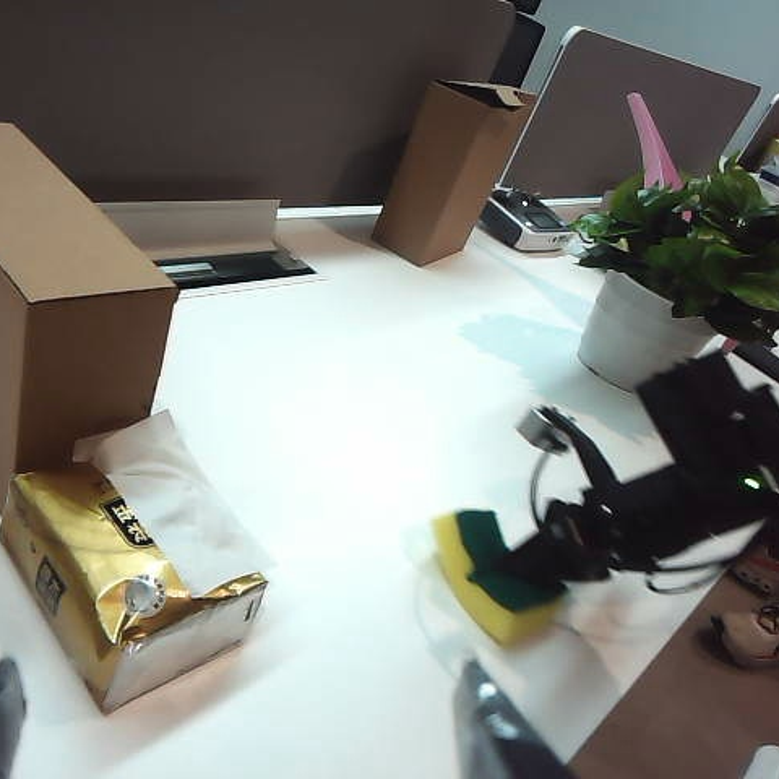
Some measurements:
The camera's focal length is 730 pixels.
Query: How far left or right should I steer the arm to line up with the tissue pack located at (124, 615), in millimetres? Roughly is fine. Leave out the unit. Use signs: + is right.
Result: -88
Query: gripper to the cardboard box located at (30, 312): go left or go right?
Result: left
Query: If I'm looking through this camera, how far away is the cardboard box located at (30, 312), in millimetres? Roughly is fine. Leave out the unit.
Result: 380
Query: What's the forward offset of the tissue pack located at (124, 615) from the fingertips along the tool axis, in millimetres? Roughly is fine. Leave out the unit.
Result: 212
